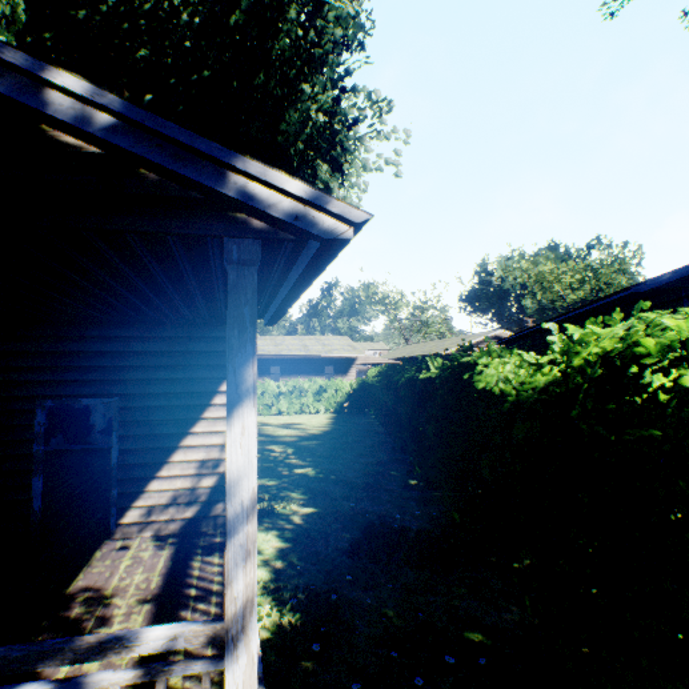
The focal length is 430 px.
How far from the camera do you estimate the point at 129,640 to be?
2487 millimetres

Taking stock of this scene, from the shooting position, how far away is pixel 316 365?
3973 centimetres

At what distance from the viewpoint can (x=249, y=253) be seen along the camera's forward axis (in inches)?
109

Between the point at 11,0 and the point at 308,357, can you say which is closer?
the point at 11,0

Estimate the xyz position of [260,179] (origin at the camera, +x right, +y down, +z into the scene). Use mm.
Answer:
(-452, -881, 2228)

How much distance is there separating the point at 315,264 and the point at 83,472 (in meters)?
11.9

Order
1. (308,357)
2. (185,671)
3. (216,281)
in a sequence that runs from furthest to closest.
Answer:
(308,357) > (216,281) > (185,671)

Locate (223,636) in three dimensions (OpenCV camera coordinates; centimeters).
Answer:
(-75, 179, 263)

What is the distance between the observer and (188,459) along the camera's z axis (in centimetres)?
723

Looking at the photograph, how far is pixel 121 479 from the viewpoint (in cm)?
694

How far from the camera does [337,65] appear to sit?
11466 millimetres

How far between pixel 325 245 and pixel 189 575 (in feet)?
16.8

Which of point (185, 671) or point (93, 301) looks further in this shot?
point (93, 301)

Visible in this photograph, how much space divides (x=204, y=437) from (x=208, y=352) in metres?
1.48

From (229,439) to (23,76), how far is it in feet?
7.27

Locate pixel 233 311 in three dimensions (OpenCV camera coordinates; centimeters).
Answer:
(-72, -22, 273)

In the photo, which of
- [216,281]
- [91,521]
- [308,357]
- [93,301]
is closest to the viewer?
[216,281]

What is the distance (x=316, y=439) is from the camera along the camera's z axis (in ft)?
59.1

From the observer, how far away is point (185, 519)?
716cm

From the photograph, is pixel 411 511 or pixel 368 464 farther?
pixel 368 464

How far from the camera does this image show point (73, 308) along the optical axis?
5330mm

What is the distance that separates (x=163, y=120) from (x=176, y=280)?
1990 mm

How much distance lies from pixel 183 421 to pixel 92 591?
2698mm
